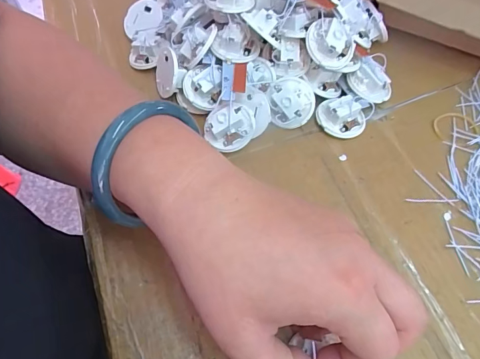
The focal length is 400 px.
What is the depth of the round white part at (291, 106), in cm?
30.0
